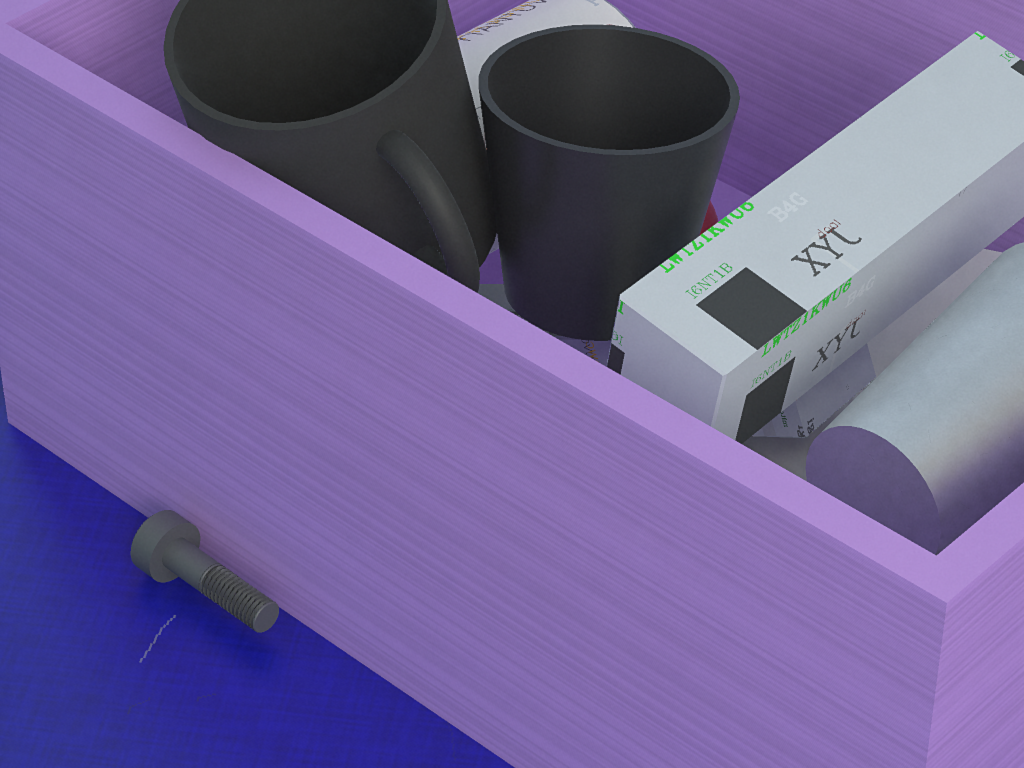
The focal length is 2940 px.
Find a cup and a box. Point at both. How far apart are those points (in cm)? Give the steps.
Cup: pixel (596, 197), depth: about 90.5 cm
Box: pixel (832, 247), depth: about 88.0 cm
Gap in the image plane: about 7.2 cm
Depth gap = 90.5 - 88.0 = 2.5 cm
Total distance = sqrt(gap in the image plane^2 + depth gap^2) = sqrt(7.2^2 + 2.5^2) = 7.6 cm
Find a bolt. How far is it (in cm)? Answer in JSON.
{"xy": [182, 557], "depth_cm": 98.8}
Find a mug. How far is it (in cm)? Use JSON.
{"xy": [362, 146], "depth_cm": 89.5}
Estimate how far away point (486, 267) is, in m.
1.13
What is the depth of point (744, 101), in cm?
114.5
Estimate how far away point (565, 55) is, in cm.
95.9
